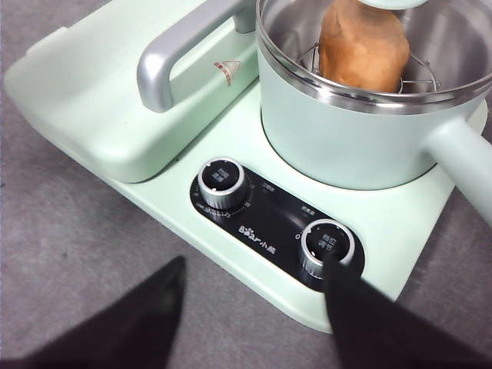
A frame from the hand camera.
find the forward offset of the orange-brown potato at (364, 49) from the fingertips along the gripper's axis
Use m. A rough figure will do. 0.13 m.
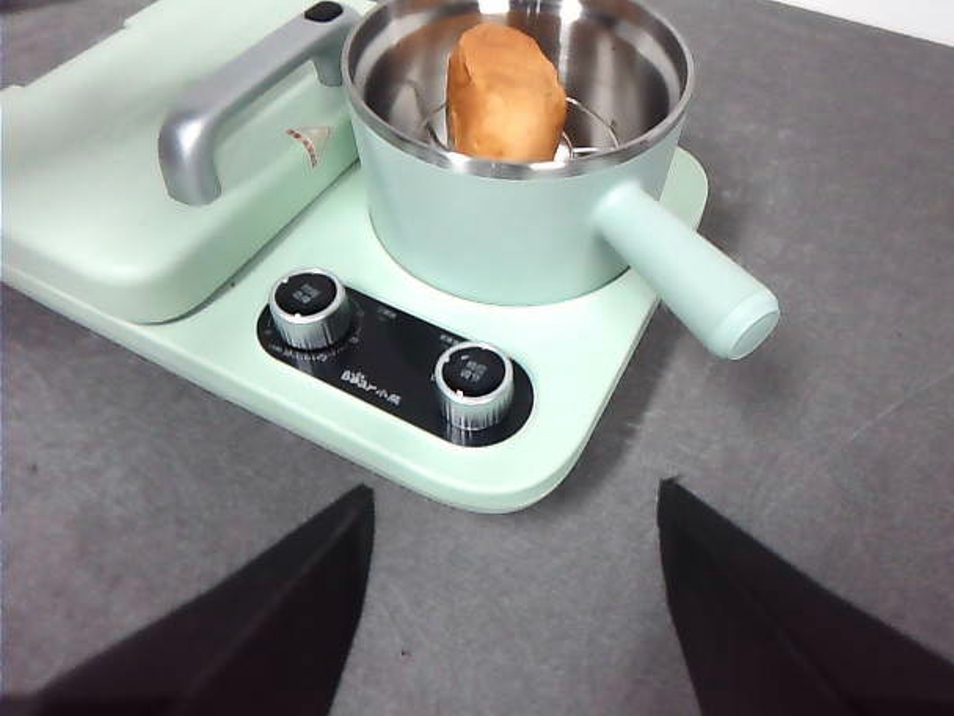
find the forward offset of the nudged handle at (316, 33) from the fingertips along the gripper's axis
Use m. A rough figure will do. 0.28 m.
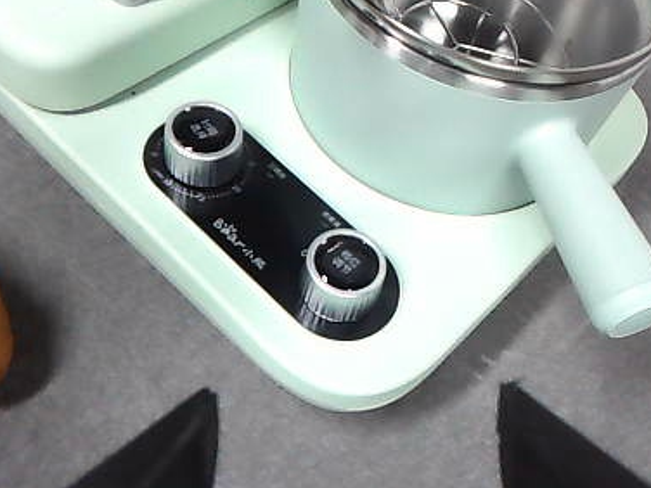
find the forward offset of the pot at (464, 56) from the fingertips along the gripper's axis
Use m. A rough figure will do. 0.18 m.
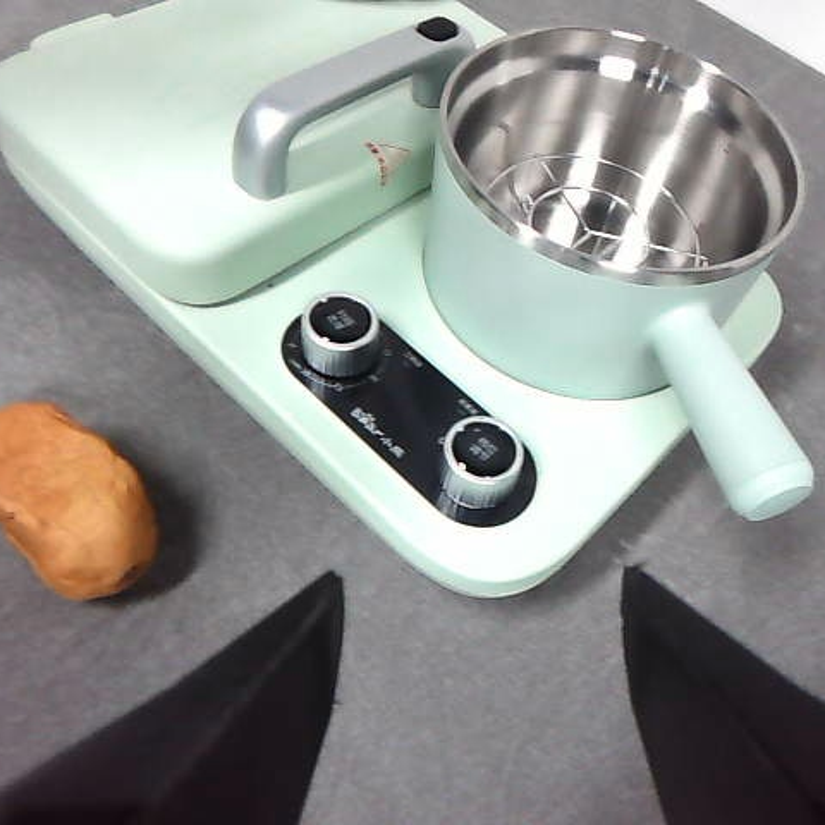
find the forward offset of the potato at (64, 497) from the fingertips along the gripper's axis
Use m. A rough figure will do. 0.17 m.
